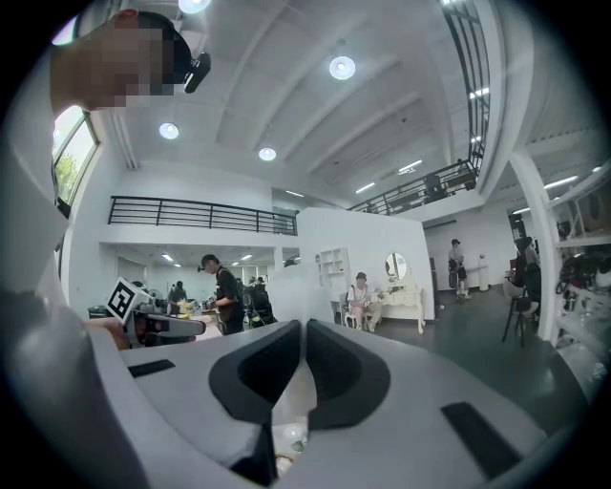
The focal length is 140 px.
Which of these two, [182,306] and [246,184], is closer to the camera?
[182,306]

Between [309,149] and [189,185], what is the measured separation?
458.7 centimetres

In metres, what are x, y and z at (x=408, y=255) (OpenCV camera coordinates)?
(2.137, 0.192, 2.612)

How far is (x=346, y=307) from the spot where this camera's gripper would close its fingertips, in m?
3.294

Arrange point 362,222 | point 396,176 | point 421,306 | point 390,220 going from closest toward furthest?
point 421,306 → point 390,220 → point 362,222 → point 396,176

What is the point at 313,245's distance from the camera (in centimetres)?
457.2

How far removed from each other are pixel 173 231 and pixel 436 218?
275.19 inches

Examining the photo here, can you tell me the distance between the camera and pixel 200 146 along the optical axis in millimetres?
3697

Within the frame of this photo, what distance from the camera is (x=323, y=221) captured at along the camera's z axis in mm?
4357

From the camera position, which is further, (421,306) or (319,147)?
(319,147)

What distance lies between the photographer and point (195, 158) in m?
3.585

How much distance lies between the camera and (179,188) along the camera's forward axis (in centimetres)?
320.9

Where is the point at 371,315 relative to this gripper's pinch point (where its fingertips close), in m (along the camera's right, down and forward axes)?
(1.374, 1.379, 2.528)

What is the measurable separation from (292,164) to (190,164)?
4.103m

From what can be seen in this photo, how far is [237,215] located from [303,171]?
3.878 m

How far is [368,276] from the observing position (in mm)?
3220

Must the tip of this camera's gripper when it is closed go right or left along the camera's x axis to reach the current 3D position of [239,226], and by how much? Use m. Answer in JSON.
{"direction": "left", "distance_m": 2.081}

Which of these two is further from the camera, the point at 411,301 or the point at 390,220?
the point at 390,220

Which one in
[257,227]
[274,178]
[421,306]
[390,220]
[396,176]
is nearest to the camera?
[421,306]

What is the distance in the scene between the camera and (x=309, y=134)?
14.678 ft

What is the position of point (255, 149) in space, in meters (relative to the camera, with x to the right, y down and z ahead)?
(-1.928, -3.725, 4.729)

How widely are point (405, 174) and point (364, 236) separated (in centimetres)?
560.2

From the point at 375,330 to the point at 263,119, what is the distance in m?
6.402

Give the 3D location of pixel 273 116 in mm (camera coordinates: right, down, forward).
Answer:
(-1024, -4138, 3602)

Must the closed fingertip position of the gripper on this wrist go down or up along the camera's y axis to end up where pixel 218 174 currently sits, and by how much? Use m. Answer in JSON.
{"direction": "up", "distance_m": 2.430}

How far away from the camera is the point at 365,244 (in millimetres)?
3346

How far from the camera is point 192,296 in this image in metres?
5.597
